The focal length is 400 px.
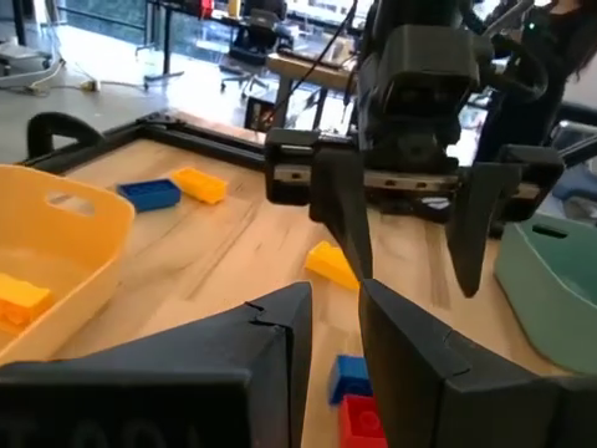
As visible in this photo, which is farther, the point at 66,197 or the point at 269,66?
the point at 269,66

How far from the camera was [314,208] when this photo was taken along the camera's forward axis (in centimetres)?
26.7

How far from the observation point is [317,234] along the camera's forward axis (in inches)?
20.09

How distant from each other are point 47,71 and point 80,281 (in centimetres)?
394.6

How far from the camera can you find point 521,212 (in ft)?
0.903

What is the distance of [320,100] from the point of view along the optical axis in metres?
2.817

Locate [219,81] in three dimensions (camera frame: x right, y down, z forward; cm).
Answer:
(-85.9, -154.9, 438.5)

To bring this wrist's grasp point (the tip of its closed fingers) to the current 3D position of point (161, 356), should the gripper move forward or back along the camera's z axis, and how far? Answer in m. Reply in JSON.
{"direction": "back", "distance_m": 0.058}

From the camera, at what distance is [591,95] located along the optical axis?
385.2 centimetres

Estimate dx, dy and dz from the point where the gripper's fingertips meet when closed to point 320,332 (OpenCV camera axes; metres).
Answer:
(0.009, 0.077, 0.248)

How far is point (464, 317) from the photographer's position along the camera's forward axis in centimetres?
42.3

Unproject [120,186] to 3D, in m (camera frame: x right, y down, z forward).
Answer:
(-0.208, -0.044, 0.467)

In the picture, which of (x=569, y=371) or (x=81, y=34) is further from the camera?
(x=81, y=34)

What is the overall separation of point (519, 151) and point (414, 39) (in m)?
0.096

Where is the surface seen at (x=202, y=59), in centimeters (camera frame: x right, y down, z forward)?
(-103.0, -176.0, 430.0)

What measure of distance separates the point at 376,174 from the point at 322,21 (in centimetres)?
380.9

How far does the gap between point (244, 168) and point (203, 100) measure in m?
3.393

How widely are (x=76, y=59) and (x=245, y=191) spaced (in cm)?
429.4

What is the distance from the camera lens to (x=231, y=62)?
380.7 cm

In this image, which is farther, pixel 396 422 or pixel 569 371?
pixel 569 371

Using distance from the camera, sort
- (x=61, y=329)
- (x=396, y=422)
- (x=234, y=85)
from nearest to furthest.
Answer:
1. (x=396, y=422)
2. (x=61, y=329)
3. (x=234, y=85)

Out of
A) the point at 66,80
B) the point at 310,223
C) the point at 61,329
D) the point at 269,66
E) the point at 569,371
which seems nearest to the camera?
the point at 61,329

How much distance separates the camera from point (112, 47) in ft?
14.737

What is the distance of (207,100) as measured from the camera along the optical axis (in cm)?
378.0

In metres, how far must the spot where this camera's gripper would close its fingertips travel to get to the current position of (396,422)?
0.039

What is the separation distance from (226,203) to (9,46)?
402.4cm

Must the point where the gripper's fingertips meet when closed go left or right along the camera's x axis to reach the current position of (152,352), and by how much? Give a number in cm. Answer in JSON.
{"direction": "left", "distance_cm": 2.9}
